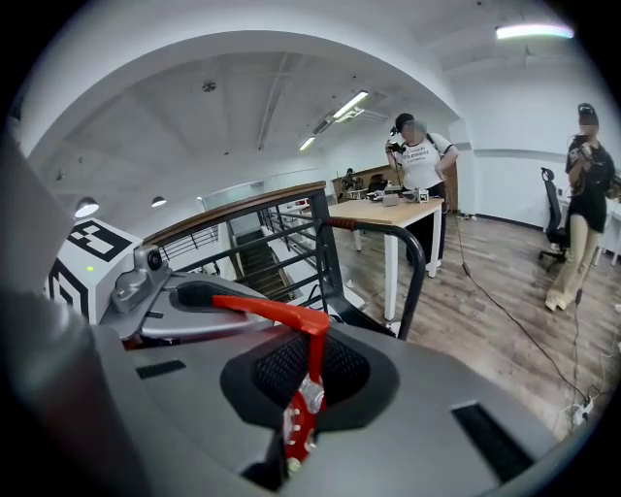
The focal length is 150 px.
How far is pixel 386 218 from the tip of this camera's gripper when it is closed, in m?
0.78

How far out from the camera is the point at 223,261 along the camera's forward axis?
3.77m

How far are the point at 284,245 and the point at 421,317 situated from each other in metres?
2.67

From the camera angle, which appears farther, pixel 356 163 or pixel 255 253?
pixel 255 253

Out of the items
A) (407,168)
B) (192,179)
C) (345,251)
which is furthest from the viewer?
(192,179)

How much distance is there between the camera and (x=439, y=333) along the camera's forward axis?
72.4 cm

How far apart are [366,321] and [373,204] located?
3.619 ft

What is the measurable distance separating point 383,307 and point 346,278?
0.59 meters

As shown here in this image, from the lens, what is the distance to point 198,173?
15.113 feet

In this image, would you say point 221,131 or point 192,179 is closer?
point 221,131

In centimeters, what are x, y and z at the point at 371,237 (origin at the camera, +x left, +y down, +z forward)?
(-107.0, -22.8, 260.8)

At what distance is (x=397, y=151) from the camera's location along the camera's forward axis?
115.5cm

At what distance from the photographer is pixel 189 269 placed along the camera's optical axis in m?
0.65

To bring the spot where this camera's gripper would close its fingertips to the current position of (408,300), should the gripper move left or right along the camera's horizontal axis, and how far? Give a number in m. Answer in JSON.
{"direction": "right", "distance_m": 0.237}

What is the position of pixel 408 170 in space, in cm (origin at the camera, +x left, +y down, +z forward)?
(-90.2, -75.1, 114.0)

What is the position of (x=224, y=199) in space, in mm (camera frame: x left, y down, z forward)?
(4243, -2389, 6126)

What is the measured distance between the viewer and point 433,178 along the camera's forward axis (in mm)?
992

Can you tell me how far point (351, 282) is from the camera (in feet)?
5.04

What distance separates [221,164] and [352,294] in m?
6.74

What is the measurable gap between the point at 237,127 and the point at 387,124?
4.47 m

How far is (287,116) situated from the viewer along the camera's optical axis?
343.7cm

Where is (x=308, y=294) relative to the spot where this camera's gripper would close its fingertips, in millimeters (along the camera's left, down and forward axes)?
(47, 375, 1244)

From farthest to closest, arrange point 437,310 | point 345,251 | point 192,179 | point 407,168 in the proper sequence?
point 192,179, point 345,251, point 407,168, point 437,310

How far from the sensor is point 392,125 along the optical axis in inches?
120.18

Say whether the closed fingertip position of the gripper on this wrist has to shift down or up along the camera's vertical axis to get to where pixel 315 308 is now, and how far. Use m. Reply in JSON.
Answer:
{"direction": "down", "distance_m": 0.426}

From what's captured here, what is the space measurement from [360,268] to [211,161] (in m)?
6.68
